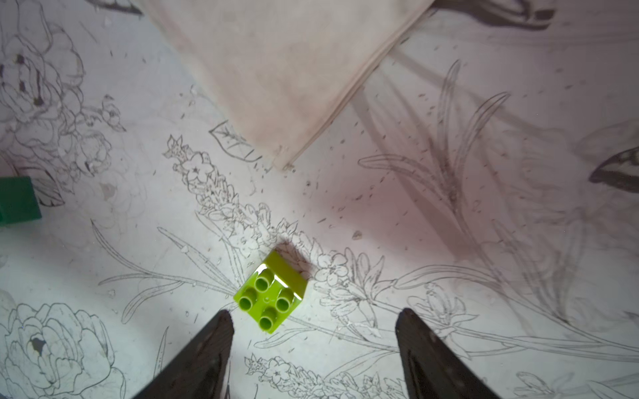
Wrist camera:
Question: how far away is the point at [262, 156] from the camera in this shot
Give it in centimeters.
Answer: 14.2 centimeters

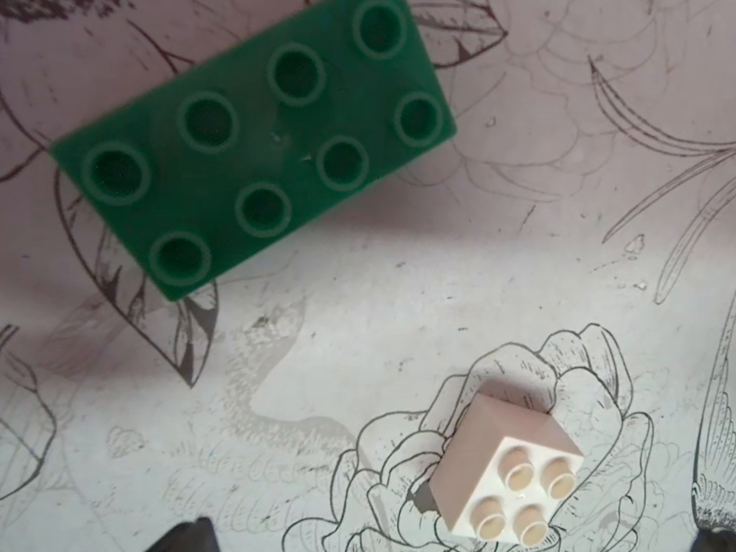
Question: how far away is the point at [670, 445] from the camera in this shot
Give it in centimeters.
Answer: 18.4 centimeters

